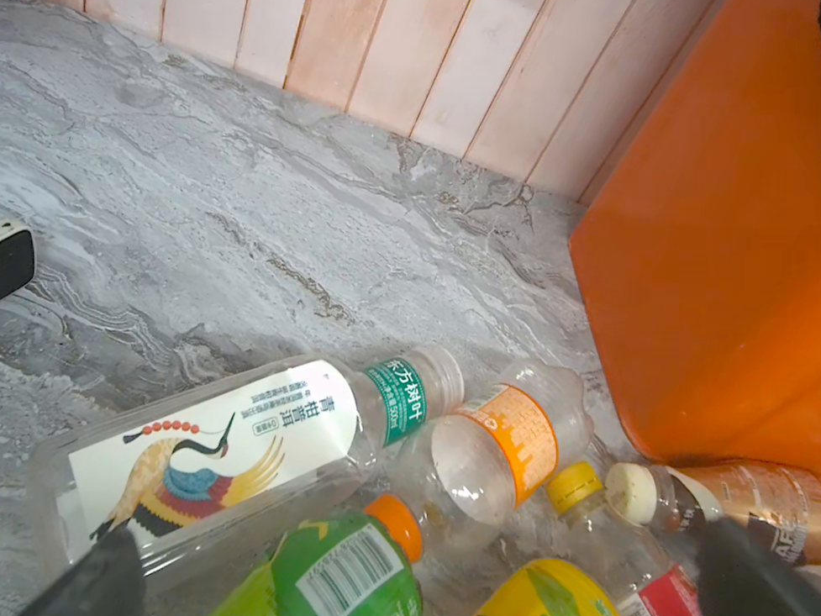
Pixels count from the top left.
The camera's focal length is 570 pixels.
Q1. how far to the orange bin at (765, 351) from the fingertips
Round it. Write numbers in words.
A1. Thirty-one centimetres.

